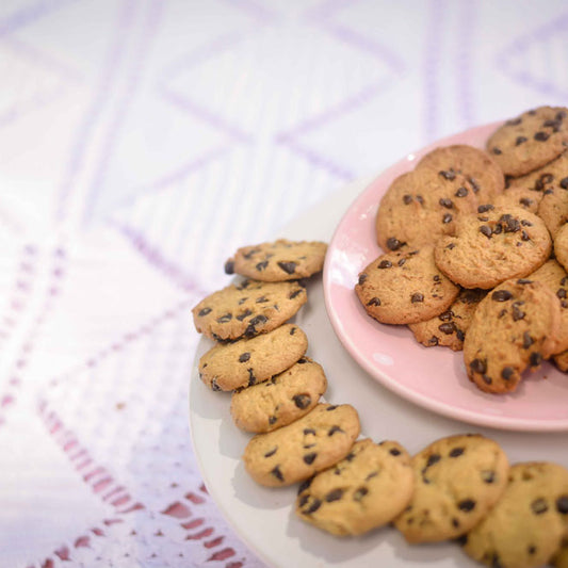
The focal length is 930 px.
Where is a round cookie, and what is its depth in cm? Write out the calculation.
Location: (358, 489)
Edge pixels: (302, 519), (409, 463)
Size in pixels = √((409 − 302)² + (519 − 463)²) = 121 px
Physical size ≈ 5.2 cm
Depth = focal length × physical size ÷ size in pixels = 930 × 5.2 ÷ 121 = 40.0 cm
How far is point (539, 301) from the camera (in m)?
0.41
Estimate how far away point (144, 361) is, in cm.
58.9
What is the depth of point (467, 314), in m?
0.44
